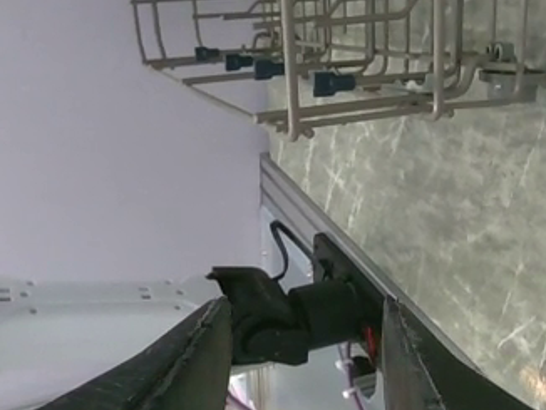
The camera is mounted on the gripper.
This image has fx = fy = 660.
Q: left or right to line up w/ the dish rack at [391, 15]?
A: right
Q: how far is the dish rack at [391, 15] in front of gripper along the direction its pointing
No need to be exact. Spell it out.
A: three hundred forty-eight millimetres
